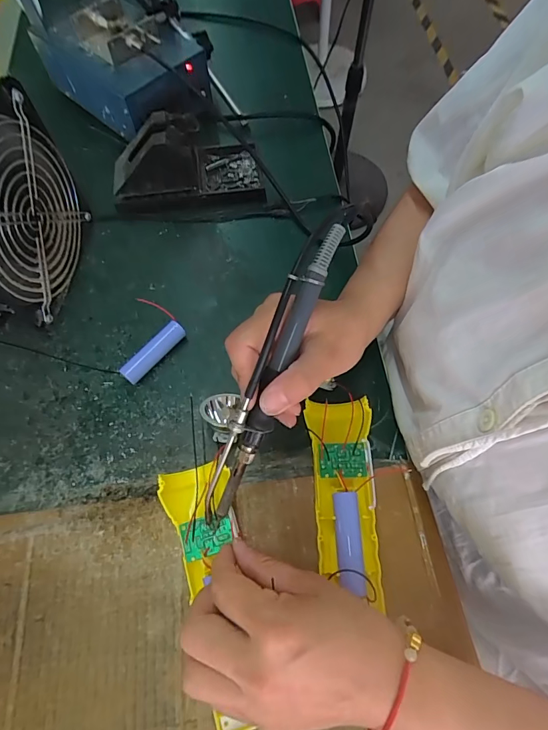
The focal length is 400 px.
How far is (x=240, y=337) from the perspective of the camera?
0.25 meters

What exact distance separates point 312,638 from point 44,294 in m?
0.32

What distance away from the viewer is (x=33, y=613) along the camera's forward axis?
271mm

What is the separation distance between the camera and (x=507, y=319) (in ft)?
0.71

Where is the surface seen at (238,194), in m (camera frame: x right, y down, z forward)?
(-0.037, -0.179, 0.420)

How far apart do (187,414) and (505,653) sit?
31.1 cm

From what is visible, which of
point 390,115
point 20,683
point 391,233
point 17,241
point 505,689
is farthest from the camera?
point 390,115

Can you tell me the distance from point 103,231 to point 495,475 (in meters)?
0.39

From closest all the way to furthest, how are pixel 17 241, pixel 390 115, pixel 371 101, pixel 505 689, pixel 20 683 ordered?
pixel 505 689
pixel 20 683
pixel 17 241
pixel 371 101
pixel 390 115

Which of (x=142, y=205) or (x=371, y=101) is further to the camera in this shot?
(x=371, y=101)

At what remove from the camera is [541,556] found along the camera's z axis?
0.21m

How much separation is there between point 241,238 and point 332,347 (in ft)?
0.70

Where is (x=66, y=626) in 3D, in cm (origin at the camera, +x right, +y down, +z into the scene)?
(-13.9, 17.5, 26.8)

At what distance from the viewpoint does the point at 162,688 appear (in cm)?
25.7

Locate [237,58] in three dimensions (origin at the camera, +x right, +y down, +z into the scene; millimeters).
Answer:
(-49, -416, 543)

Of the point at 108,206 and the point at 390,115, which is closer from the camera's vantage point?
the point at 108,206

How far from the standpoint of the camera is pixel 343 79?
1.30 m

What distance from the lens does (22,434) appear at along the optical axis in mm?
324

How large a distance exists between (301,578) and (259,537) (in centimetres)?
6.9

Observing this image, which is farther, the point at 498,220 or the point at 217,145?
the point at 217,145

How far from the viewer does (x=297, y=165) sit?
564mm

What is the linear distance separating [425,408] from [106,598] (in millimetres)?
256

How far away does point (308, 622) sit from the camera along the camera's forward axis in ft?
0.65
